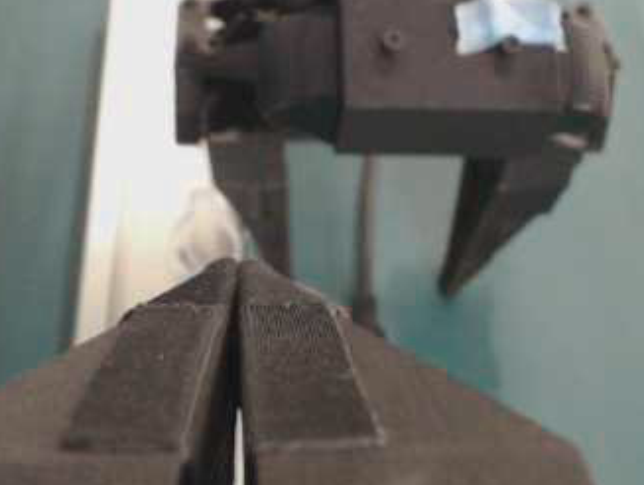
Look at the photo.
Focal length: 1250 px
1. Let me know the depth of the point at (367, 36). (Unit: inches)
14.2 inches
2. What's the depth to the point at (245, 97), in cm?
41.7 centimetres
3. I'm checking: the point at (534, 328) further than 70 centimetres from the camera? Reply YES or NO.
NO
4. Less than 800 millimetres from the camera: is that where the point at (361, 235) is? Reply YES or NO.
YES
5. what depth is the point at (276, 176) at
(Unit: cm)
42.8 centimetres
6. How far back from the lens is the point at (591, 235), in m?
0.527 metres
